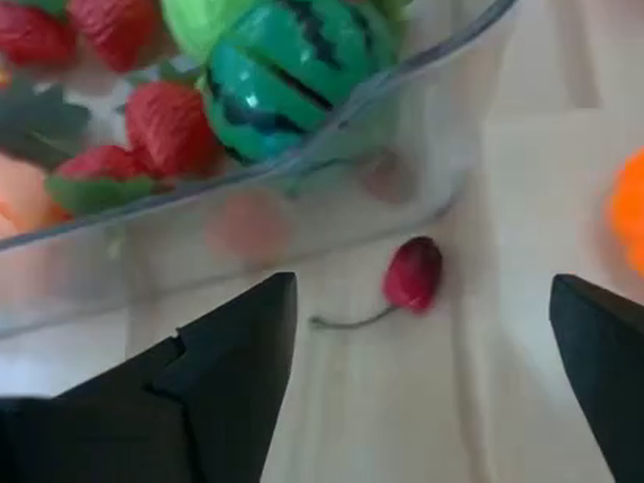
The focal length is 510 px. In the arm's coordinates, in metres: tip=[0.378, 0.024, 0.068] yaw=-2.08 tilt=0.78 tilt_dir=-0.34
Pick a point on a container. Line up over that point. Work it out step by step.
Container: at (300, 203)
Going straight down, the gripper lands at: (442, 341)
Gap right in the image ≈ -0.048 m
Gap up in the image ≈ 0.050 m
Image right, in the arm's axes = (cos(yaw), sin(yaw)) = (cos(-2.08), sin(-2.08)) = (-0.487, -0.873)
Image up, in the arm's axes = (-sin(yaw), cos(yaw)) = (0.873, -0.487)
Move = gap right * image right + gap up * image up = -0.048 * (-0.487, -0.873) + 0.050 * (0.873, -0.487) = (0.067, 0.018) m
Target = tip + move = (0.378, 0.024) + (0.067, 0.018) = (0.445, 0.042) m
Distance to move = sqrt(0.067^2 + 0.018^2) = 0.069 m
Lined up before the move (within 0.02 m)? 0.069 >= 0.02, so no
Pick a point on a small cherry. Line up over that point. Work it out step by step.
Small cherry: at (411, 280)
Going straight down, the gripper lands at: (442, 341)
Gap right in the image ≈ -0.008 m
Gap up in the image ≈ 0.016 m
Image right, in the arm's axes = (cos(yaw), sin(yaw)) = (cos(-2.08), sin(-2.08)) = (-0.487, -0.873)
Image up, in the arm's axes = (-sin(yaw), cos(yaw)) = (0.873, -0.487)
Move = gap right * image right + gap up * image up = -0.008 * (-0.487, -0.873) + 0.016 * (0.873, -0.487) = (0.018, -0.001) m
Target = tip + move = (0.378, 0.024) + (0.018, -0.001) = (0.396, 0.023) m
Distance to move = sqrt(0.018^2 + (-0.001)^2) = 0.018 m
Lined up before the move (within 0.02 m)? 0.018 < 0.02, so yes
